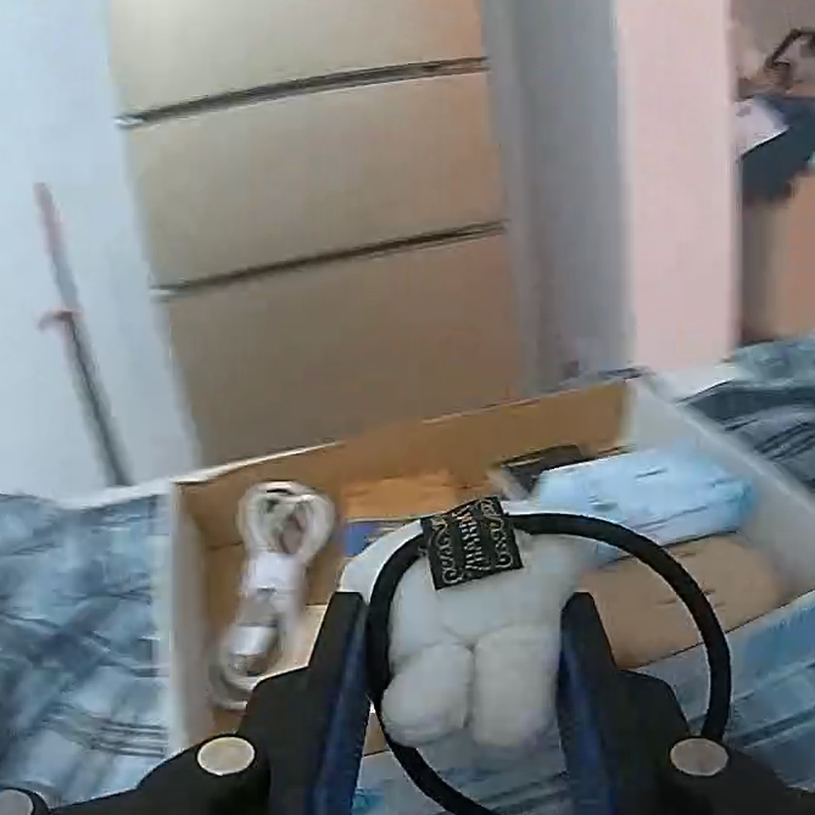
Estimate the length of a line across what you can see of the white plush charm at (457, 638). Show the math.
True span ≈ 2.6 cm
Edge pixels: (390, 632), (560, 649)
Apparent span = √((560 - 390)² + (649 - 632)²) = 171 px
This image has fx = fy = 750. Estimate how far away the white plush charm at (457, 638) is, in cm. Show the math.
Distance from the camera = focal length · true span / apparent span = 750 · 2.6 / 171 = 11.4 cm
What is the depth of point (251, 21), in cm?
86.6
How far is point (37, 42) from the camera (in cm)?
116.4
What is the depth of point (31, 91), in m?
1.200
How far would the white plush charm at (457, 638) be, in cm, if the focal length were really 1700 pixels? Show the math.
Distance from the camera = focal length · true span / apparent span = 1700 · 2.6 / 171 = 25.8 cm
